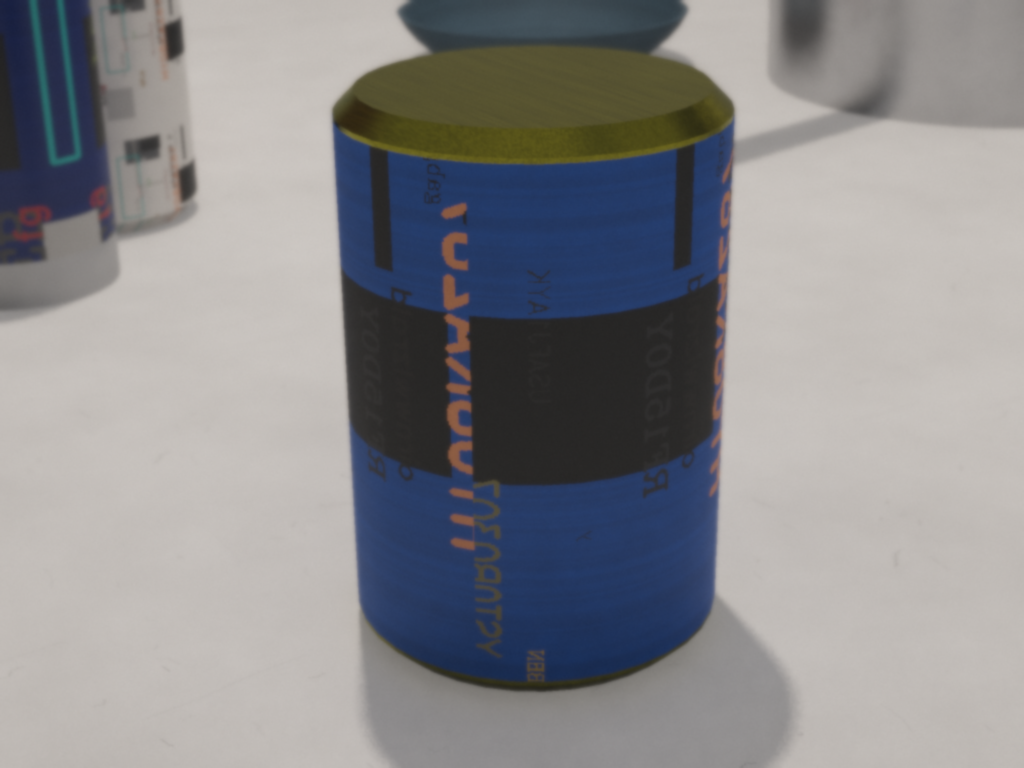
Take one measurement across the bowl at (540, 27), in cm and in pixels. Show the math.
Actual size: about 12.9 cm
Edge pixels: (405, 27), (679, 27)
Apparent size = 679 - 405 = 274 px
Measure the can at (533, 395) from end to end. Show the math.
Actual size: about 12.6 cm
Edge pixels: (533, 46), (533, 691)
Apparent size = 691 - 46 = 645 px
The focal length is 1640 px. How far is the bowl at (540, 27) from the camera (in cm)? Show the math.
Depth = focal length * actual size / apparent size = 1640 * 12.9 / 274 = 77.2 cm
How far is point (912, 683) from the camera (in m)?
0.32
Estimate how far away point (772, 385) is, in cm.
44.8
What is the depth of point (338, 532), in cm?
37.4
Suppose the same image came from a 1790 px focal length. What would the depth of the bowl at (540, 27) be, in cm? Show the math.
Depth = focal length * actual size / apparent size = 1790 * 12.9 / 274 = 84.3 cm
